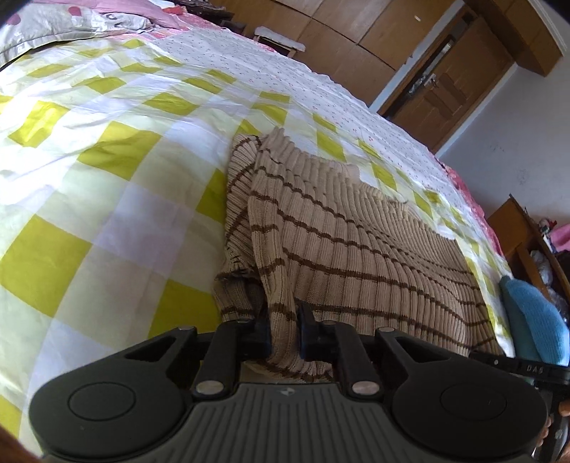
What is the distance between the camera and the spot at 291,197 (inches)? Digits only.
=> 8.5
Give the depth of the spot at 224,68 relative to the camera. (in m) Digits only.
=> 0.475
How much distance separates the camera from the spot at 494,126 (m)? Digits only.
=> 2.018
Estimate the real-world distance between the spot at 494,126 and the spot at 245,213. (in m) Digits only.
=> 3.229
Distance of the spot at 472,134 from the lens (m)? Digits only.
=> 2.336
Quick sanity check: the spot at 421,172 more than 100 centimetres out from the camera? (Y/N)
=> N
